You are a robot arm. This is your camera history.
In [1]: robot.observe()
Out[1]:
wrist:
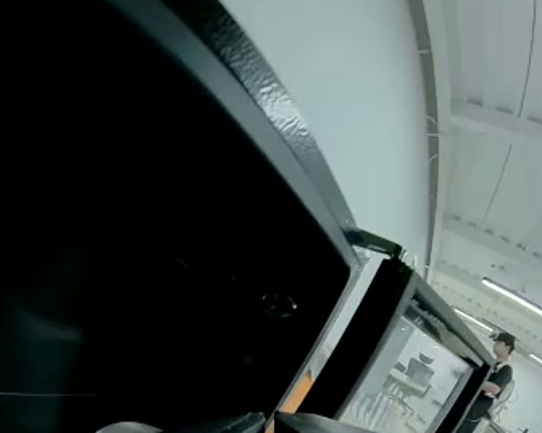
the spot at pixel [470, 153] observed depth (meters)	2.03
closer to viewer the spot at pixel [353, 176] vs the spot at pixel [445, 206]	spot at pixel [353, 176]
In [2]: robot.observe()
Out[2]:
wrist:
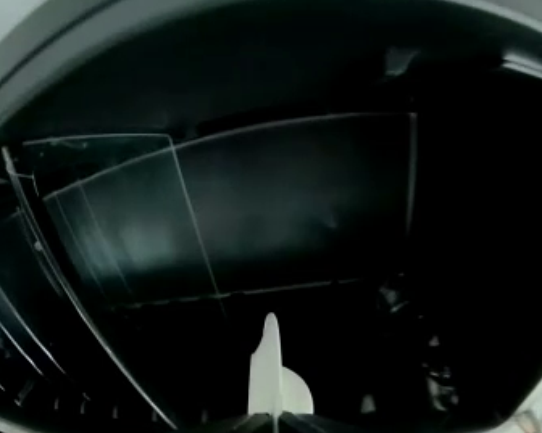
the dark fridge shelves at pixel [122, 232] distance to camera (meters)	0.39
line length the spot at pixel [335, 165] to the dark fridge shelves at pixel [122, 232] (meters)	0.36
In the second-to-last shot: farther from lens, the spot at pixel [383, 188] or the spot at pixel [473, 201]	spot at pixel [473, 201]
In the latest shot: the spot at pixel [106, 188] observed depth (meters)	0.37
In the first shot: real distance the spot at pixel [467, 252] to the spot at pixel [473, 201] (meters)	1.02
